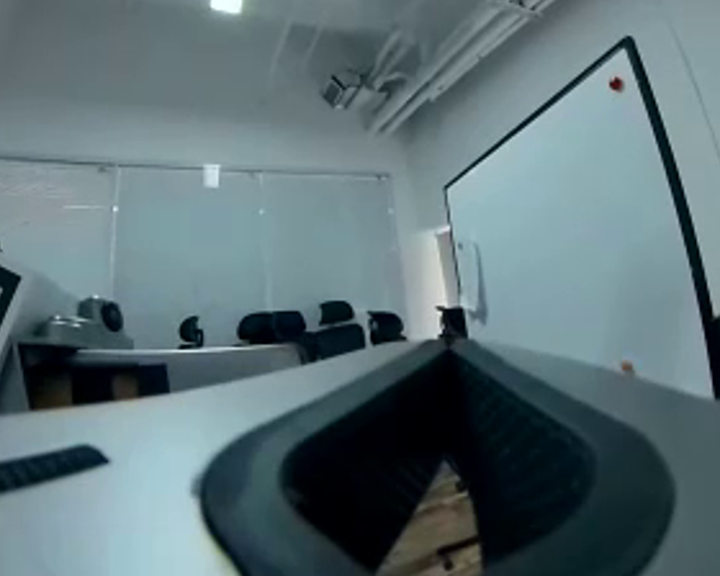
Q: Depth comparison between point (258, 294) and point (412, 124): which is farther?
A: point (412, 124)
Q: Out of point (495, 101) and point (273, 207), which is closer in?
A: point (495, 101)
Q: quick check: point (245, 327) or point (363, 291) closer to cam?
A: point (245, 327)
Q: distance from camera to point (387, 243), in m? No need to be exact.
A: 3.6
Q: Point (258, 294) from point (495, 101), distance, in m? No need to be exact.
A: 2.4
